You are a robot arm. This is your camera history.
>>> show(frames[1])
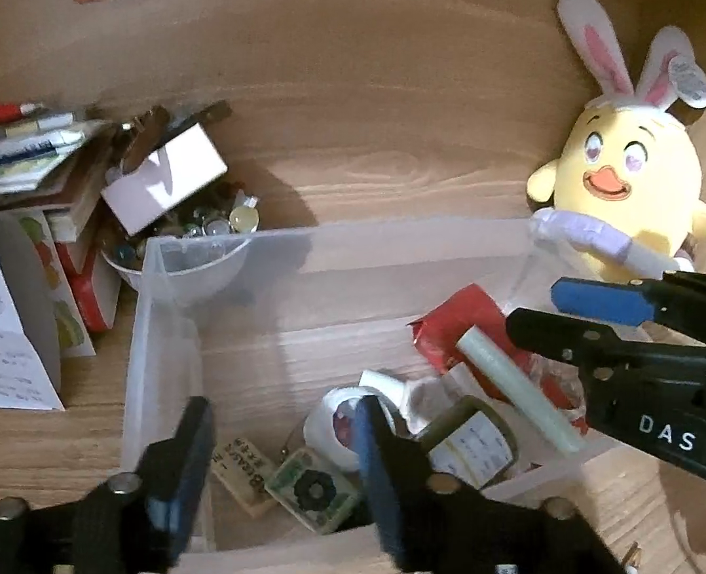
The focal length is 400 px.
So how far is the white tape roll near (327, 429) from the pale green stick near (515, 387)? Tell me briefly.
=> Just about 107 millimetres.
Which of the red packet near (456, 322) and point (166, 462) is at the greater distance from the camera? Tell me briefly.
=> That would be the red packet near (456, 322).
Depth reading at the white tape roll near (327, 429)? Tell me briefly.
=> It's roughly 168 millimetres from the lens.
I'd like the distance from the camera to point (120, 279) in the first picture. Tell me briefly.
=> It's roughly 250 millimetres from the lens.
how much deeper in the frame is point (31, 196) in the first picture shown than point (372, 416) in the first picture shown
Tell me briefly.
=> 40 millimetres more distance.
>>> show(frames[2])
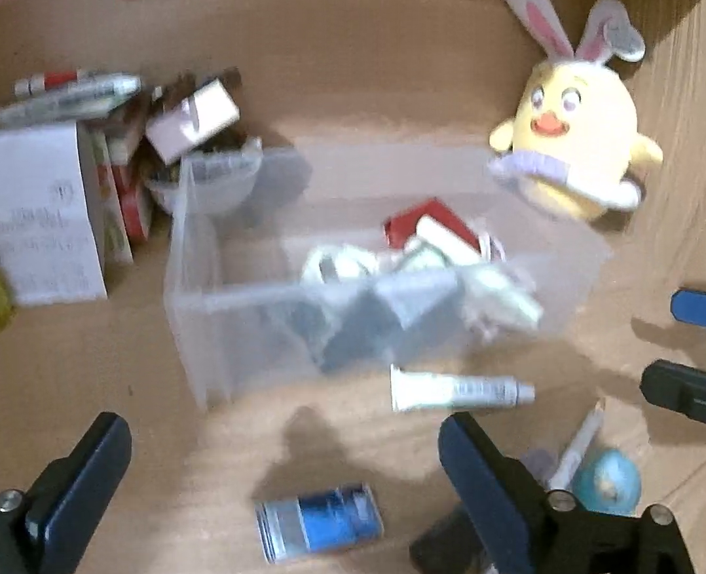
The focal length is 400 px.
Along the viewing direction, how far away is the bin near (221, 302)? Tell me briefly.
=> About 154 millimetres.
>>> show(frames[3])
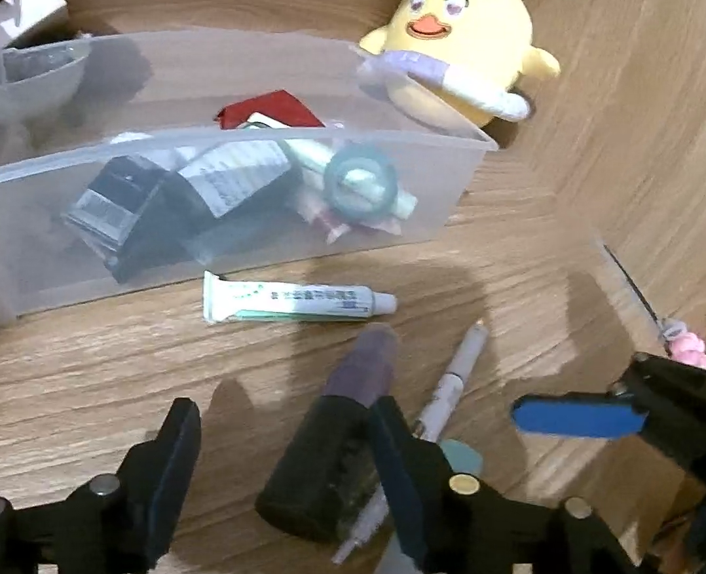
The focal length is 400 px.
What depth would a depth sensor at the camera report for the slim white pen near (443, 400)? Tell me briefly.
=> It's roughly 157 millimetres from the lens.
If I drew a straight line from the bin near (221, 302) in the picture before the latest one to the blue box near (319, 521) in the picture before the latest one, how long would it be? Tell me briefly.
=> It's about 103 millimetres.
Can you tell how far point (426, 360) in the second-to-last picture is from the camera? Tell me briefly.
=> The depth is 233 millimetres.
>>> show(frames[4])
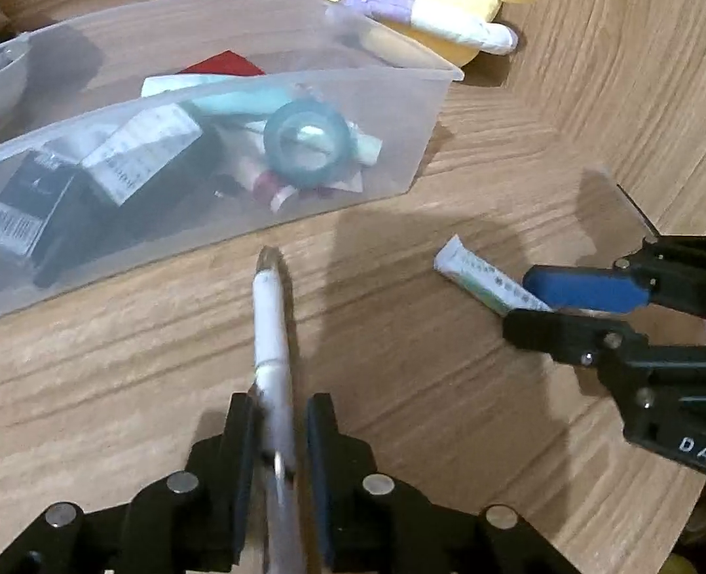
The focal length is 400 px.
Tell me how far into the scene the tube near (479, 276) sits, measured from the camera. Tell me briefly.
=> Its depth is about 170 millimetres.
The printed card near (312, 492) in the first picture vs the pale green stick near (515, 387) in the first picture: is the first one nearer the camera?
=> yes
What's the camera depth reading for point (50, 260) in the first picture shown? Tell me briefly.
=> Approximately 175 millimetres.
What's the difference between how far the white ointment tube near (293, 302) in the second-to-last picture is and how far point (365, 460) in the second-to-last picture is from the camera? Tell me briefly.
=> About 48 millimetres.
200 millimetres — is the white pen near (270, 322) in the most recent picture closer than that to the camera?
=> yes
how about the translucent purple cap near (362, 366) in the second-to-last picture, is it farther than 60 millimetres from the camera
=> yes
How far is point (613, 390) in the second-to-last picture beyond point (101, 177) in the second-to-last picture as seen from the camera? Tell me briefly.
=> My estimate is 37 millimetres.
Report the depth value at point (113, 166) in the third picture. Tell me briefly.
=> Looks like 105 millimetres.
